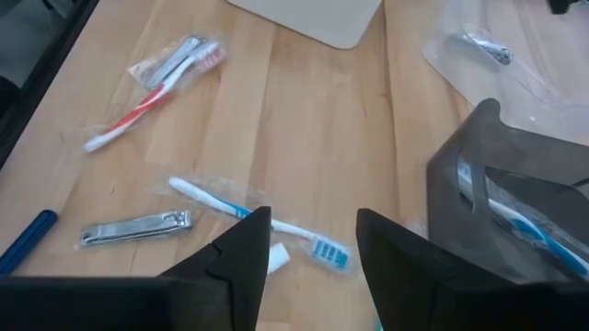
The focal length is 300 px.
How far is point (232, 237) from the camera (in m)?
0.079
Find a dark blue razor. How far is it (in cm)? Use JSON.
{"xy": [26, 241], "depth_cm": 20.8}
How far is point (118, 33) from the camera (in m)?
0.311
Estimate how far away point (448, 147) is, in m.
0.259
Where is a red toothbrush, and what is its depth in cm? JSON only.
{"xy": [139, 110], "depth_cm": 26.8}
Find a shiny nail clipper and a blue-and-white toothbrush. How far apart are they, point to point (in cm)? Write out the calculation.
Shiny nail clipper: at (136, 228), depth ≈ 22.3 cm
Blue-and-white toothbrush: at (291, 229), depth ≈ 24.1 cm
Difference across the image ≈ 11.6 cm
Depth difference = 24.1 - 22.3 = 1.8 cm
Distance = √(difference across the image² + depth difference²) = √(11.6² + 1.8²) = 11.7 cm
